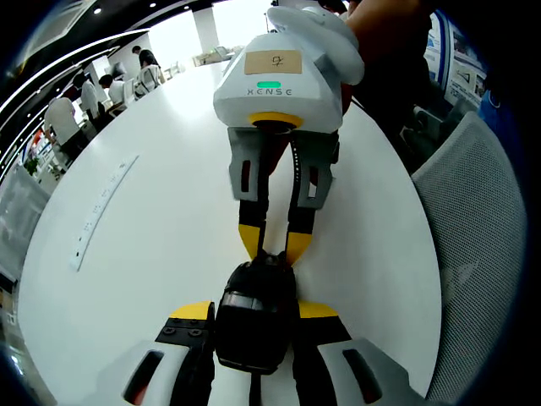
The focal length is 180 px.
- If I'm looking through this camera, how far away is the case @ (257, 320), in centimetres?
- Around 8.3 centimetres
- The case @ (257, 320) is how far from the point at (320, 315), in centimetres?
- Around 3.5 centimetres
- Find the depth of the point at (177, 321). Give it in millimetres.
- Around 75 millimetres
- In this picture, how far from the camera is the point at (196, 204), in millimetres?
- Around 232 millimetres
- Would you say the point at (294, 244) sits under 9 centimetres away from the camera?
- Nope
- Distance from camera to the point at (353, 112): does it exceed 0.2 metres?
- Yep
